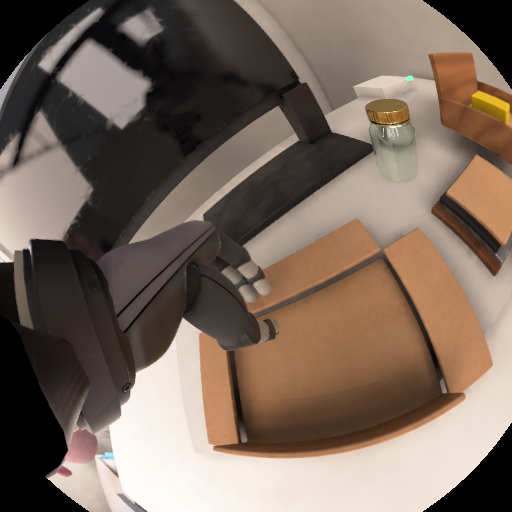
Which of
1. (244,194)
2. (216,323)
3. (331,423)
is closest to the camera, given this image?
(216,323)

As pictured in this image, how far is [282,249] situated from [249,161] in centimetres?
114.4

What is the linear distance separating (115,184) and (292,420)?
46.7cm

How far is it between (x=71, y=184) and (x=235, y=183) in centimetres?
41.3

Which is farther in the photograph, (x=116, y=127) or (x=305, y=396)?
(x=116, y=127)

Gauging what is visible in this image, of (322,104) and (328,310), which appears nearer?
(328,310)

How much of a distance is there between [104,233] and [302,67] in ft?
4.801

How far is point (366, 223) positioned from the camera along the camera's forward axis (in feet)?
0.638

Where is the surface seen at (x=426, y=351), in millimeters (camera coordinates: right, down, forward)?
(144, 81, 92)

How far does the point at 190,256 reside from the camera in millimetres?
80

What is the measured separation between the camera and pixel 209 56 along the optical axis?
0.567 feet

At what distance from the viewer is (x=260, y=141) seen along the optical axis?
3.609ft

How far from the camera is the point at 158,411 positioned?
9.04 inches

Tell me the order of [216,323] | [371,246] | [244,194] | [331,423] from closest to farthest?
[216,323] → [331,423] → [371,246] → [244,194]

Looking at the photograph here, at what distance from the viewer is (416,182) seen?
0.169 metres

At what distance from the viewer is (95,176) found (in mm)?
247

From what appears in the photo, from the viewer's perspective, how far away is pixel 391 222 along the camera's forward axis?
17.4cm

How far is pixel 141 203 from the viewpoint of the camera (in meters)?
0.326

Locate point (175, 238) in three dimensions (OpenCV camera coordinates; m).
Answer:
(-0.037, -0.008, 0.079)

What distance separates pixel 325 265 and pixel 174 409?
0.333 meters

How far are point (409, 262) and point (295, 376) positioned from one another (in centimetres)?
15.3

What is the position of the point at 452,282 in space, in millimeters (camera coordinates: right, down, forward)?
(169, 23, 92)

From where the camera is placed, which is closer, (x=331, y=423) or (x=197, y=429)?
(x=331, y=423)
